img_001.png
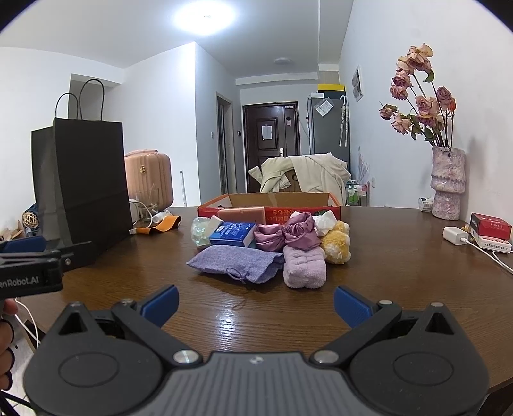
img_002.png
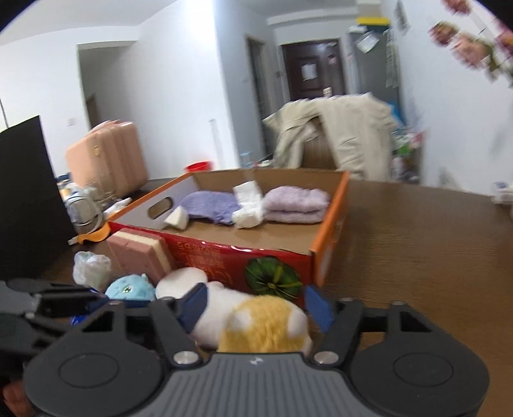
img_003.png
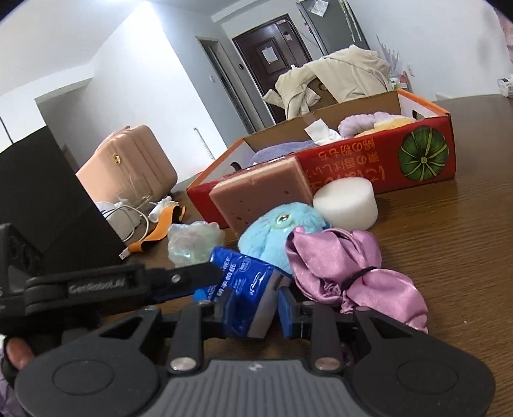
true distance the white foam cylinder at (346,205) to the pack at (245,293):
117mm
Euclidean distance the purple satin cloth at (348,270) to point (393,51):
2137mm
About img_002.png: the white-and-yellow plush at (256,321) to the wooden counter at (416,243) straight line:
255mm
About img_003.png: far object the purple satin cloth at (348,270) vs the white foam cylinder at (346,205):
the white foam cylinder
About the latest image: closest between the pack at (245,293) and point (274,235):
the pack at (245,293)
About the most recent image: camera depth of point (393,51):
1442mm
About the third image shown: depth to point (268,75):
4195mm
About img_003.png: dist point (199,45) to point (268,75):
1681mm
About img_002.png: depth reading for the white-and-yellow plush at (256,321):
153mm
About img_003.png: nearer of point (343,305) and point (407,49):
point (343,305)
